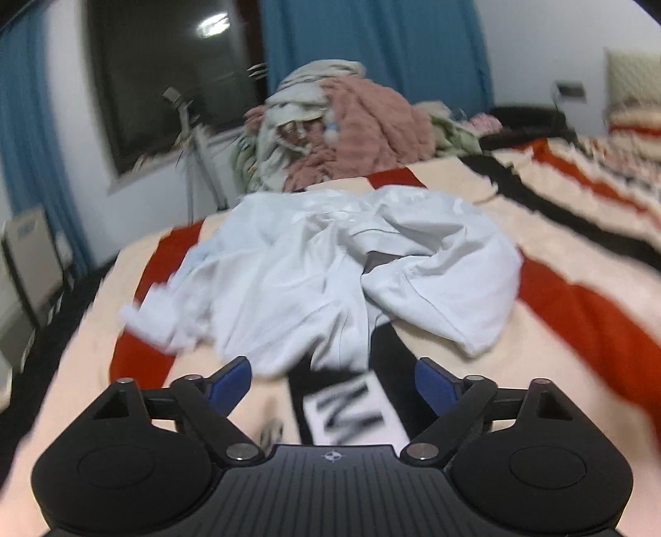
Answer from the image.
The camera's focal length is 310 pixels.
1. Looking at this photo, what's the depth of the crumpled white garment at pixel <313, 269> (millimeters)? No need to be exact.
241 millimetres
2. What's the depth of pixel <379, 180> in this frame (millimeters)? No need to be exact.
538 millimetres
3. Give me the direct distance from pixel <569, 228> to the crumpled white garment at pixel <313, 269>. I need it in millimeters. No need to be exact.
360 millimetres
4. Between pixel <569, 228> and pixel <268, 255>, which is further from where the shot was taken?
pixel <569, 228>
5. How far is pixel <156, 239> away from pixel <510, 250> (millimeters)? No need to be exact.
568 millimetres
